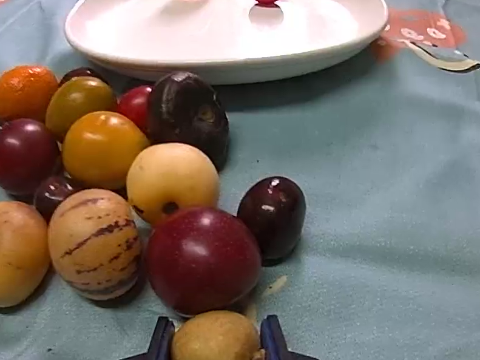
Is the red round fruit seen at (x=201, y=254) to the left or right of the striped pale fruit seen at (x=94, y=240) in the image? right
Would a robot that picked up the red round fruit seen at (x=201, y=254) and carried it to the white plate seen at (x=134, y=24) need to move it farther from the camera or closer to the camera? farther
Can you confirm whether the red round fruit seen at (x=201, y=254) is narrower than 80 millimeters? True or false? true
is the red round fruit seen at (x=201, y=254) down or up from the white plate seen at (x=134, y=24) in the frame down
Ignoring horizontal offset, is the striped pale fruit seen at (x=94, y=240) down or up from the white plate seen at (x=134, y=24) in the frame? down
